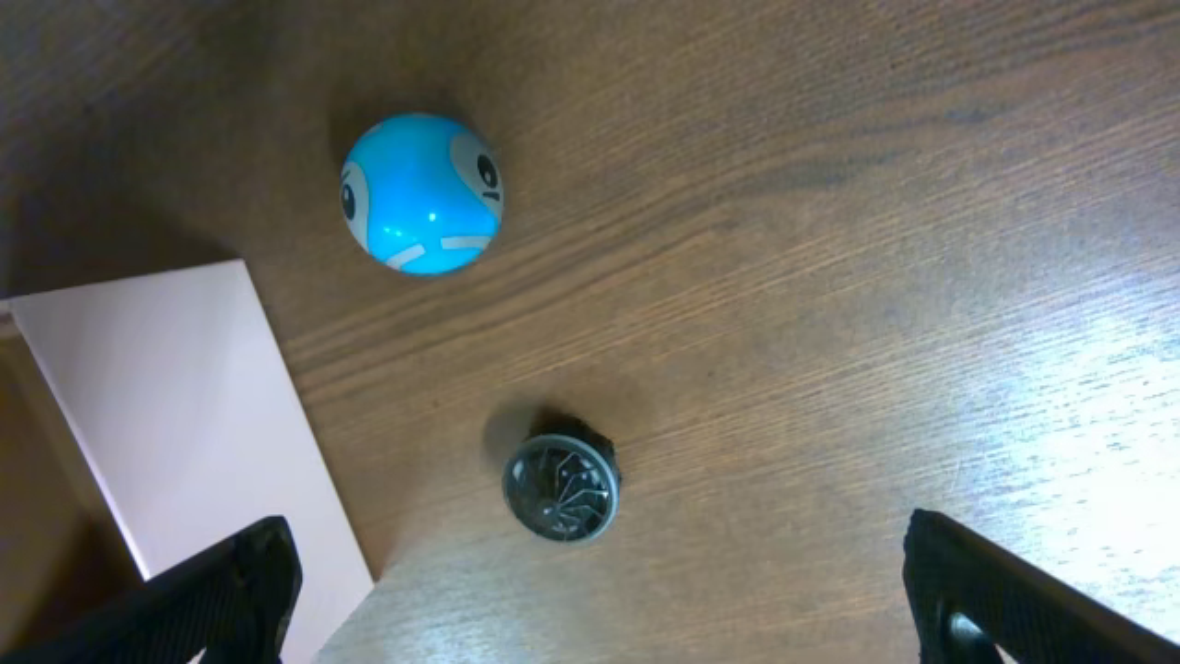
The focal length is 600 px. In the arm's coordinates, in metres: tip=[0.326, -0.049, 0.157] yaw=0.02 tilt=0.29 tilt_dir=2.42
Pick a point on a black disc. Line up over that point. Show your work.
Black disc: pixel (563, 487)
Where the gripper would land: (672, 322)
Error right in the image ≈ -0.042 m
Error up in the image ≈ -0.071 m
Image right, in the arm's axes = (cos(yaw), sin(yaw)) = (cos(0.02), sin(0.02)) = (1.000, 0.020)
Image up, in the arm's axes = (-sin(yaw), cos(yaw)) = (-0.020, 1.000)
Move = error right × image right + error up × image up = -0.042 × (1.000, 0.020) + (-0.071) × (-0.020, 1.000) = (-0.041, -0.072) m
Goal = tip + move = (0.326, -0.049) + (-0.041, -0.072) = (0.285, -0.121) m
Length of the move = √((-0.041)² + (-0.072)²) = 0.083 m
Already lined up (within 0.02 m)? 0.083 ≥ 0.02, so no
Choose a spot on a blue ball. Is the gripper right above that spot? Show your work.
Blue ball: pixel (421, 192)
Where the gripper would land: (672, 322)
Error right in the image ≈ -0.084 m
Error up in the image ≈ 0.054 m
Image right, in the arm's axes = (cos(yaw), sin(yaw)) = (cos(0.02), sin(0.02)) = (1.000, 0.020)
Image up, in the arm's axes = (-sin(yaw), cos(yaw)) = (-0.020, 1.000)
Move = error right × image right + error up × image up = -0.084 × (1.000, 0.020) + 0.054 × (-0.020, 1.000) = (-0.085, 0.052) m
Goal = tip + move = (0.326, -0.049) + (-0.085, 0.052) = (0.241, 0.003) m
Length of the move = √((-0.085)² + 0.052²) = 0.100 m
Lined up (within 0.02 m)? 0.100 ≥ 0.02, so no
